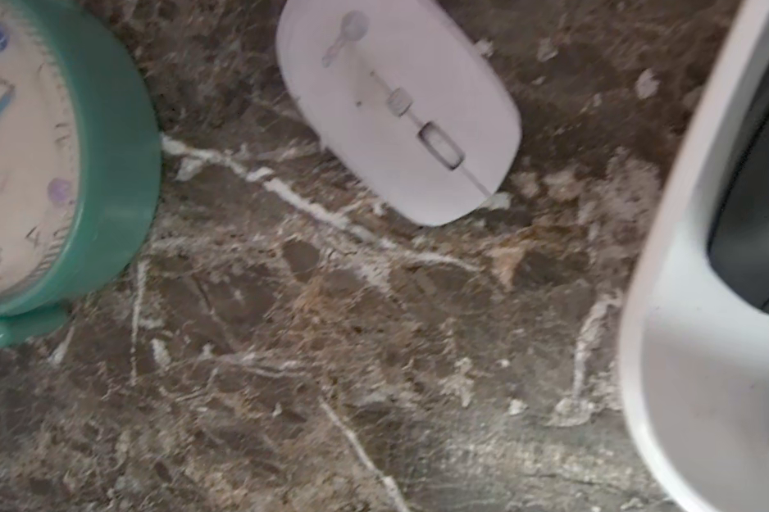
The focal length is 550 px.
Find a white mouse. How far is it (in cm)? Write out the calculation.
Position in the image: (405, 101)
Opposite edges: (327, 147), (460, 29)
Apparent size = √((460 - 327)² + (147 - 29)²) = 178 px
True size ≈ 5.8 cm
Distance from the camera = focal length × true size / apparent size = 550 × 5.8 / 178 = 17.9 cm
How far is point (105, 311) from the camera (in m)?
0.247
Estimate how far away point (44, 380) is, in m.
0.259
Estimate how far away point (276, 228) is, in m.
0.227
